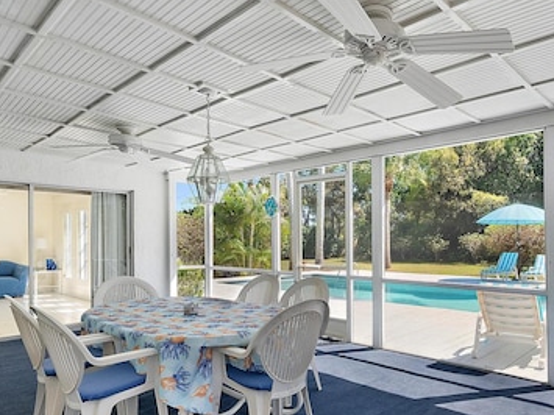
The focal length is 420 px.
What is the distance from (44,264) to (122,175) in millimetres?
3458

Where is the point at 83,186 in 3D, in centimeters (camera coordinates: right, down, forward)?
(-289, -28, 714)

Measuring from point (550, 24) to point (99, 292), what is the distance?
4.27 meters

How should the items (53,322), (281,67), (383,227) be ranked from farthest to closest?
(383,227)
(281,67)
(53,322)

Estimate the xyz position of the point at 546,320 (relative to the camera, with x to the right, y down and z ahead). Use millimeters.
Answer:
(2619, 1094, 3687)

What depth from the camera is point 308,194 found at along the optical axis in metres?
6.37

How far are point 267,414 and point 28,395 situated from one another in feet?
8.46

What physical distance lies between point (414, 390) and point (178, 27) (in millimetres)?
3384

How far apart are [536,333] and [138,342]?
12.3ft

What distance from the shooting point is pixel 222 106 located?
418 cm

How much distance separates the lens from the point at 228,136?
209 inches

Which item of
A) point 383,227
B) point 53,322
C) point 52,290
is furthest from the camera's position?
point 52,290

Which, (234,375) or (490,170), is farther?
(490,170)

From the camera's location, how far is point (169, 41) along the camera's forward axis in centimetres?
295

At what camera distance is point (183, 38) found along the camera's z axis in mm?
2864

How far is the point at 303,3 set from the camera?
7.78 ft

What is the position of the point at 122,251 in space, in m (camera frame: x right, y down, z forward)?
(-2.56, 0.80, 7.73)

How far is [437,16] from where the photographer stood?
7.70 ft

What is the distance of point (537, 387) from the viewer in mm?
3525

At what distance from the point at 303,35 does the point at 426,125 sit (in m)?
2.30

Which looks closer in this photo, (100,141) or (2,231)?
(100,141)

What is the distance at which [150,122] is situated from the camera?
15.9 ft

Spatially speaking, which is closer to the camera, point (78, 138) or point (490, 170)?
point (490, 170)
